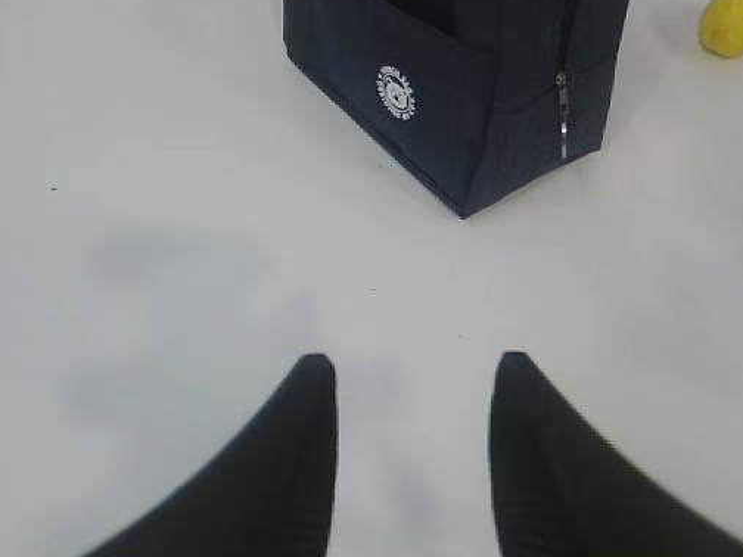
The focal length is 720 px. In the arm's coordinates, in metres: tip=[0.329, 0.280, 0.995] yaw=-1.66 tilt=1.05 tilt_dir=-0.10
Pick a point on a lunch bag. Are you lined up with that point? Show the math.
Lunch bag: pixel (460, 16)
Where the gripper would land if it went straight down: below the picture
Offset right in the picture ~ 0.027 m
Offset up in the picture ~ 0.247 m
Picture right, in the arm's axes = (cos(yaw), sin(yaw)) = (cos(-1.66), sin(-1.66)) = (-0.089, -0.996)
Picture up, in the arm's axes = (-sin(yaw), cos(yaw)) = (0.996, -0.089)
Move = offset right * picture right + offset up * picture up = 0.027 * (-0.089, -0.996) + 0.247 * (0.996, -0.089) = (0.244, -0.049) m
Target = tip + move = (0.329, 0.280) + (0.244, -0.049) = (0.573, 0.231) m
Distance to move = sqrt(0.244**2 + (-0.049)**2) = 0.249 m
Lined up (within 0.02 m)? 0.249 >= 0.02, so no
